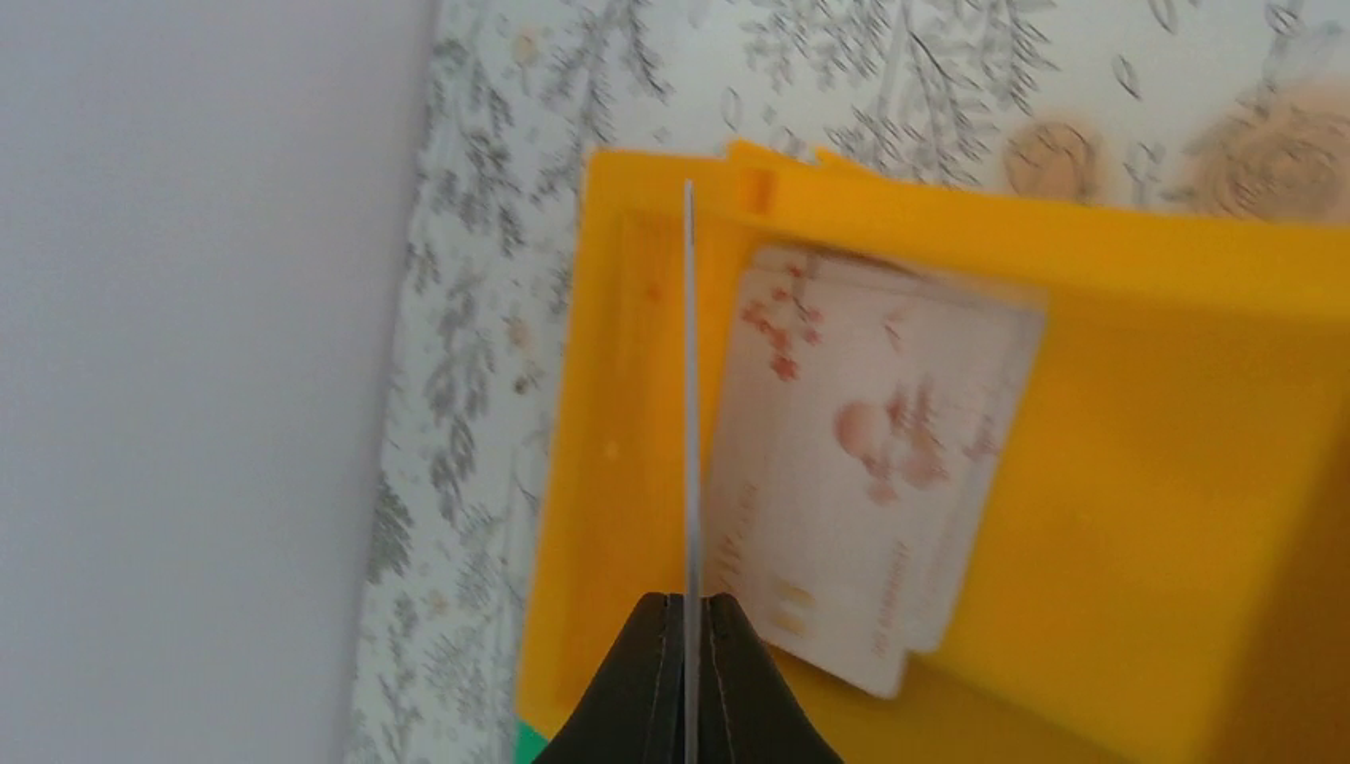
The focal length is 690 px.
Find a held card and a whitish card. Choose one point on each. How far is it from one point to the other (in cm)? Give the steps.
Held card: pixel (688, 400), depth ≈ 15.1 cm
Whitish card: pixel (868, 479), depth ≈ 14.6 cm
Difference in the image plane ≈ 4.2 cm
Depth difference = 15.1 - 14.6 = 0.5 cm
Distance = sqrt(difference in the image plane^2 + depth difference^2) = sqrt(4.2^2 + 0.5^2) = 4.2 cm
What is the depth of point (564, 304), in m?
0.234
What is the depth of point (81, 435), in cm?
21.5
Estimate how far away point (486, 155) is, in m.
0.246
